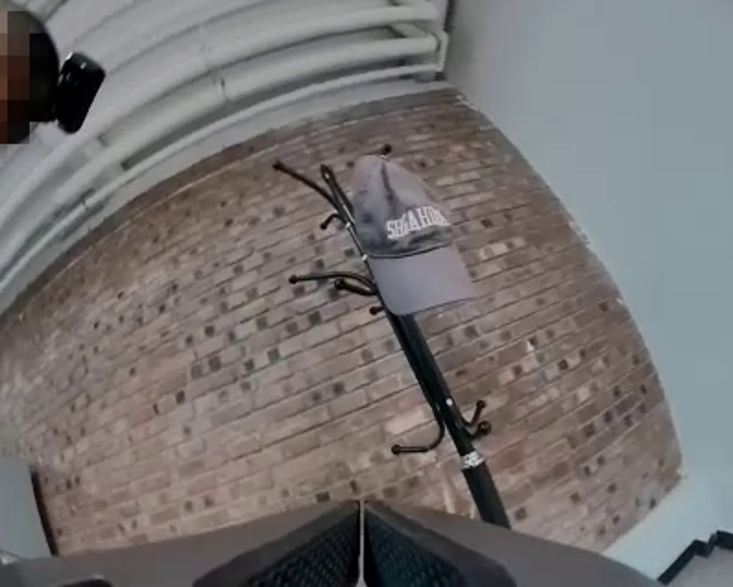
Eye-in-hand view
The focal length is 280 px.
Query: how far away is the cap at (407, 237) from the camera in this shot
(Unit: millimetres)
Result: Estimated at 376 mm.
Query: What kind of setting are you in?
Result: You are indoors, facing a brick wall with white pipes running along the top.
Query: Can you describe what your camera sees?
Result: A grey cap with white lettering hangs on a black coat stand in front of a brick wall, with dark gripper jaws at the bottom of the view.
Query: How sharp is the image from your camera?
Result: Slightly soft and grainy
